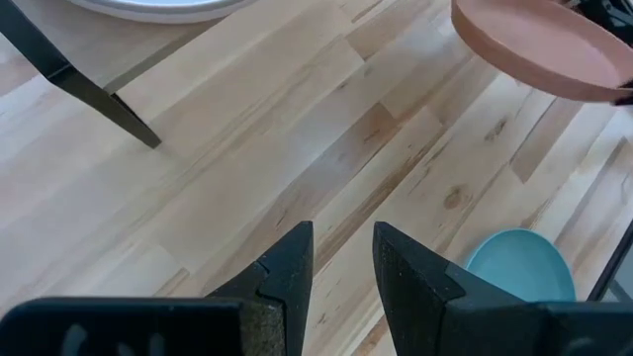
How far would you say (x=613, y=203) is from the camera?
0.490 meters

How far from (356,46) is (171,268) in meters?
0.315

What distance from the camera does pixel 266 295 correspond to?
0.195 feet

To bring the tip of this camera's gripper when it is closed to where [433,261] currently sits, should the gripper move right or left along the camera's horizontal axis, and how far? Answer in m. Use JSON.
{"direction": "right", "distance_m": 0.017}

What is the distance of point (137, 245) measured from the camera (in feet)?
0.950

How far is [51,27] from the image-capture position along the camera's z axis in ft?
0.523

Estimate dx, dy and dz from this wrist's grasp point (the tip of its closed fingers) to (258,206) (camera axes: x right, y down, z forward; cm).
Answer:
(-7.1, 0.7, 21.8)

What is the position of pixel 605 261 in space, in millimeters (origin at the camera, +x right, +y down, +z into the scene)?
(426, 119, 470)

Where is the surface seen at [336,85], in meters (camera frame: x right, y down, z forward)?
(0.021, -0.110, 0.369)

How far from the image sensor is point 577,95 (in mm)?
256

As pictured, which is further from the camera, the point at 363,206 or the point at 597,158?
the point at 597,158

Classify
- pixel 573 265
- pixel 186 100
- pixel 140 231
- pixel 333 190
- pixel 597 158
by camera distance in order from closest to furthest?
pixel 140 231 → pixel 186 100 → pixel 333 190 → pixel 573 265 → pixel 597 158

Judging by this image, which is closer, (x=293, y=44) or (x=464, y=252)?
(x=293, y=44)

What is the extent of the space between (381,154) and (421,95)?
10.0 centimetres

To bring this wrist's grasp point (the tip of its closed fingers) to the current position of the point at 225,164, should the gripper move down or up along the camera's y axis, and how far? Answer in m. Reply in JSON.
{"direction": "up", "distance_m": 0.035}

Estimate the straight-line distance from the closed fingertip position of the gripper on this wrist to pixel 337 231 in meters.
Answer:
0.243

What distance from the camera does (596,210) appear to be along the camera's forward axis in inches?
18.79

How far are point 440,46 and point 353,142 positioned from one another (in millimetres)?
188

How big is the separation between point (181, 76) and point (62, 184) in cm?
14.4

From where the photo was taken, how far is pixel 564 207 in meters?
0.457

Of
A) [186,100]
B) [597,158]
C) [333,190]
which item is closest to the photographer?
[186,100]

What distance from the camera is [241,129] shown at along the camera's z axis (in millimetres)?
330

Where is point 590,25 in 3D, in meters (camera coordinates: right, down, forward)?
(0.280, -0.160, 0.326)

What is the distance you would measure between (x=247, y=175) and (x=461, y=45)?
13.29 inches

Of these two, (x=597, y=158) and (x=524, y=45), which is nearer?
(x=524, y=45)

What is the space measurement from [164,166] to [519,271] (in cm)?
44.5

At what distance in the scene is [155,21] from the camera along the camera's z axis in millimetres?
167
